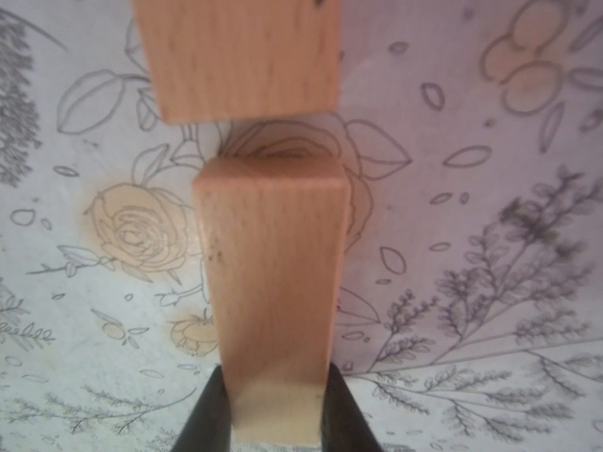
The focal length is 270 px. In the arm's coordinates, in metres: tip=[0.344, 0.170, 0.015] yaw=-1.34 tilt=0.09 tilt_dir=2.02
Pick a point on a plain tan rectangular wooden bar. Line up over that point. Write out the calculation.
Plain tan rectangular wooden bar: at (242, 49)
Spot straight below the gripper: (275, 384)
Gap right in the image ≈ -0.004 m
Gap up in the image ≈ 0.091 m
Image right, in the arm's axes = (cos(yaw), sin(yaw)) = (cos(-1.34), sin(-1.34)) = (0.229, -0.973)
Image up, in the arm's axes = (-sin(yaw), cos(yaw)) = (0.973, 0.229)
Move = gap right · image right + gap up · image up = -0.004 · (0.229, -0.973) + 0.091 · (0.973, 0.229) = (0.088, 0.025) m
Goal = tip + move = (0.344, 0.170) + (0.088, 0.025) = (0.432, 0.195) m
Length of the move = √(0.088² + 0.025²) = 0.091 m
Lined up to begin with (within 0.02 m)? 0.091 ≥ 0.02, so no
